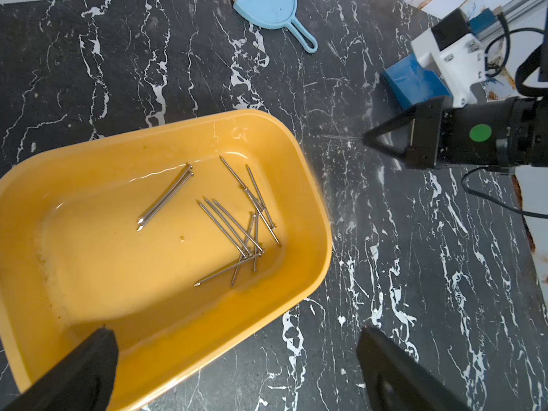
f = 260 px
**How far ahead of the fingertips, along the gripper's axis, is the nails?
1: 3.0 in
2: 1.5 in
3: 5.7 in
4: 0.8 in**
3: 5.7 in

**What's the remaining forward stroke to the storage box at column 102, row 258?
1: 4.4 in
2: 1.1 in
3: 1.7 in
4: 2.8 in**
1: 4.4 in

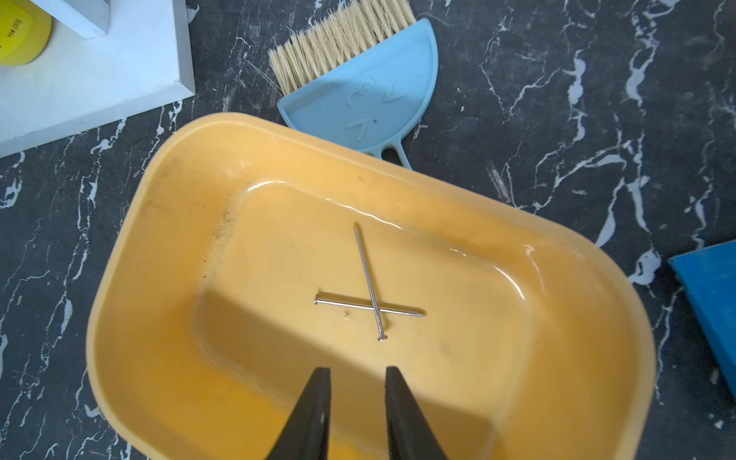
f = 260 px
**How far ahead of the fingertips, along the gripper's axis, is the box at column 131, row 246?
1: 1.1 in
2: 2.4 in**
2: 2.4 in

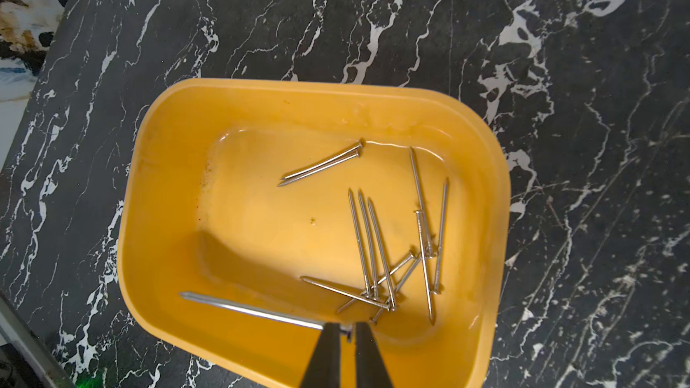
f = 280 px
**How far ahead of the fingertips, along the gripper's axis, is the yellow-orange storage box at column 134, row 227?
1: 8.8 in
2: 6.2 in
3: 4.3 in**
3: 4.3 in

